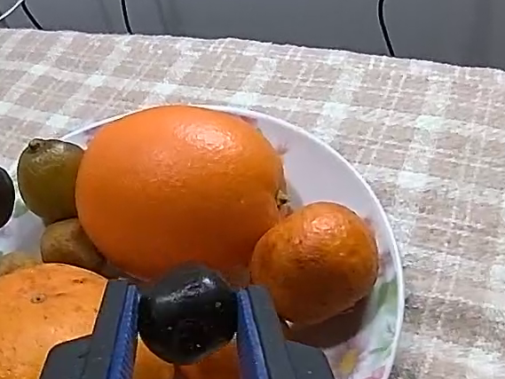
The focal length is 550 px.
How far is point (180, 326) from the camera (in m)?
0.119
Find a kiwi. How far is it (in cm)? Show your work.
Pixel: (46, 171)
Opposite edges: (43, 220), (52, 139)
Size in the image = √((52 − 43)² + (220 − 139)²) = 81 px
Real size ≈ 3.2 cm
Depth = focal length × real size ÷ size in the image = 550 × 3.2 ÷ 81 = 21.7 cm
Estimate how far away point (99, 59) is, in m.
0.347
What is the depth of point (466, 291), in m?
0.181
